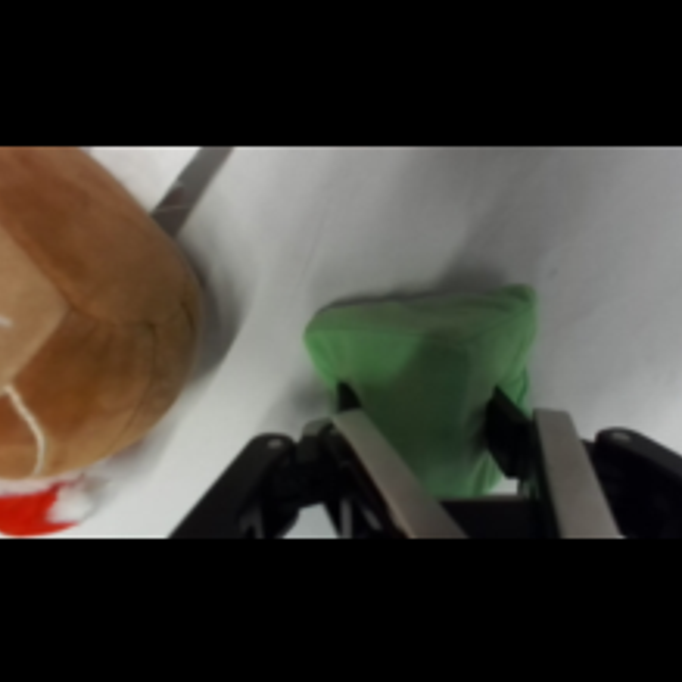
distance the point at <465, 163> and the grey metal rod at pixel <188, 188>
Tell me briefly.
Looks like 10.8cm.
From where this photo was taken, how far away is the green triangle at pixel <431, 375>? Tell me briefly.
Its depth is about 12.4cm.
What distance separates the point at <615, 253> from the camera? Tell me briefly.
The point at <615, 253> sits about 15.6cm away.
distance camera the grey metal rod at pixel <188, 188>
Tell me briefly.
14.8cm, roughly.
